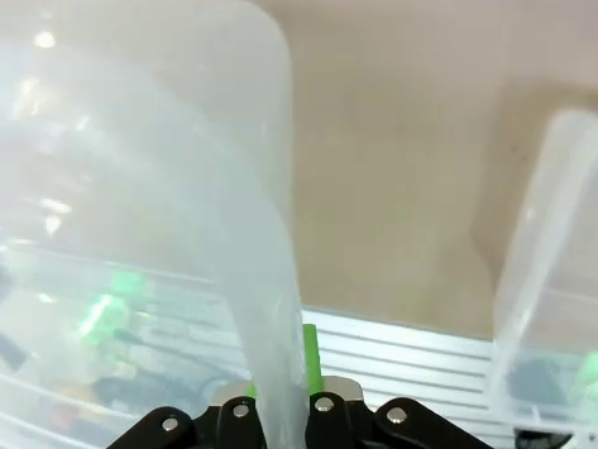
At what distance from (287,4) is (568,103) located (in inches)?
7.24

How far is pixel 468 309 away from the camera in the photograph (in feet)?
1.100

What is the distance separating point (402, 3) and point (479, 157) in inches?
4.25

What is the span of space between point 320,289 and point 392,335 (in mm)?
73

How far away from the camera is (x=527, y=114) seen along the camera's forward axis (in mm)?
260

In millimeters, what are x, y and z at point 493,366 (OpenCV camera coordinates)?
(169, 119, 358)

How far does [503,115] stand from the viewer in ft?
0.865

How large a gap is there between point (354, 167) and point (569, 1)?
17.9 cm

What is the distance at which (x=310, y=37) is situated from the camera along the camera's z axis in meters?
0.262

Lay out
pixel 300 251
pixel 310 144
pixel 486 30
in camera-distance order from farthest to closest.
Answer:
pixel 300 251 > pixel 310 144 > pixel 486 30

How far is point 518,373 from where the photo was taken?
0.356m

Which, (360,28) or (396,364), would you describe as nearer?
(360,28)

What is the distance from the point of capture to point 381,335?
361 mm

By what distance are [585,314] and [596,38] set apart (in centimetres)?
21.3

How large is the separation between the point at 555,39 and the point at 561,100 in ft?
0.127

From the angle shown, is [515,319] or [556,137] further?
[515,319]

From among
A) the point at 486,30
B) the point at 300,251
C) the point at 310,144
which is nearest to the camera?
the point at 486,30

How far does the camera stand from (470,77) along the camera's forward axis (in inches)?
10.11

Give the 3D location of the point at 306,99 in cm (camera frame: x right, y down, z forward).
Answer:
(0.5, -7.8, 28.1)

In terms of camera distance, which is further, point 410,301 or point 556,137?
point 410,301

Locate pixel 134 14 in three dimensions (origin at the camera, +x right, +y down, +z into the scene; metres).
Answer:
(-0.104, -0.138, 0.264)

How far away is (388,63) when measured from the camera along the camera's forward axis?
0.263 meters

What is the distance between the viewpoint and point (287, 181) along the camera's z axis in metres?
0.309
